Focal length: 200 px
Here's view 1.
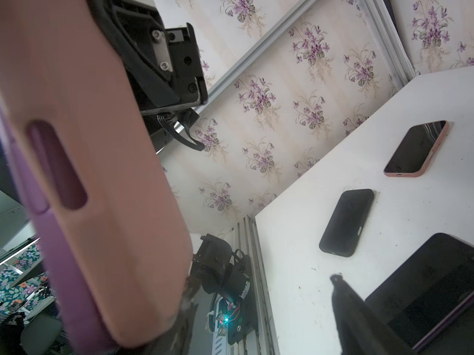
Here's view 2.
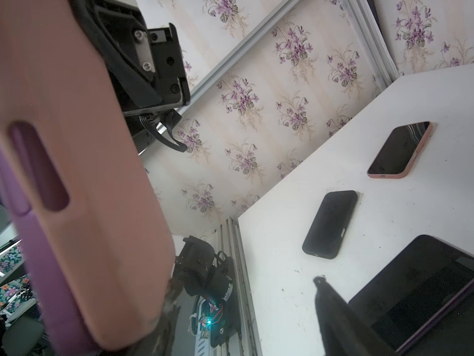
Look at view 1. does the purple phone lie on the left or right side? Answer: right
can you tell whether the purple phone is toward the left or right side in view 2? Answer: right
